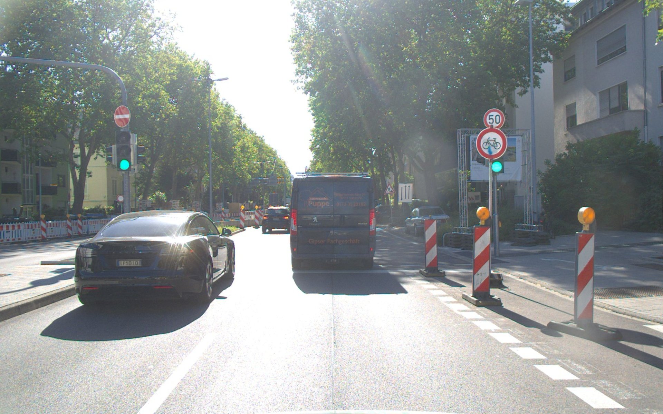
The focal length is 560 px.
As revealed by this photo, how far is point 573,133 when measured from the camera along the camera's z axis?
1345 inches

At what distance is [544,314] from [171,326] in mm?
4912

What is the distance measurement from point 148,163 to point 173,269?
68.9 metres

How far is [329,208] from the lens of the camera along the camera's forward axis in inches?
497

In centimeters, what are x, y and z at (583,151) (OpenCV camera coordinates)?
(1180, -237, 2668)

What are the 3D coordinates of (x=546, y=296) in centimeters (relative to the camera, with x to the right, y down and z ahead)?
(352, 148, 937)

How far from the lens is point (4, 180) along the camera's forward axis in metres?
51.5

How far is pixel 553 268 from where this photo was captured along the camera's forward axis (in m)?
12.4

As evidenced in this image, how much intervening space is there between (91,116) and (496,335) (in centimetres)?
4193

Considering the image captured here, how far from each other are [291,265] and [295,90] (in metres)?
24.9

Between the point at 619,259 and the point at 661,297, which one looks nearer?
the point at 661,297

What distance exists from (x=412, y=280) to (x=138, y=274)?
5.69 m

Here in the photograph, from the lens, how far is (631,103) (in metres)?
29.8

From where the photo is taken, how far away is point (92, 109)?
39.8 m

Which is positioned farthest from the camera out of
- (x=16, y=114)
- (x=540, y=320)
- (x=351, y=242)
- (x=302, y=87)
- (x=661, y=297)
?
(x=16, y=114)

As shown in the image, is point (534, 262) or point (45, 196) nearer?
point (534, 262)

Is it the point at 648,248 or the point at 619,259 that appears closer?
the point at 619,259

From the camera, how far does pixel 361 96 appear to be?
3290 centimetres

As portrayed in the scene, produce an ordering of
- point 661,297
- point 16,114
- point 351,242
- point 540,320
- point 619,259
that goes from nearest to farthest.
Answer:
point 540,320, point 661,297, point 351,242, point 619,259, point 16,114

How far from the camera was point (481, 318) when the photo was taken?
24.5ft

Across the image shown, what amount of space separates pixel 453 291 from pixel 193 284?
183 inches

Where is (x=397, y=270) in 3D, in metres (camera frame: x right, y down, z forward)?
(1.39, 1.48, 12.85)

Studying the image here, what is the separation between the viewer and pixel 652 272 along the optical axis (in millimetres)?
11513
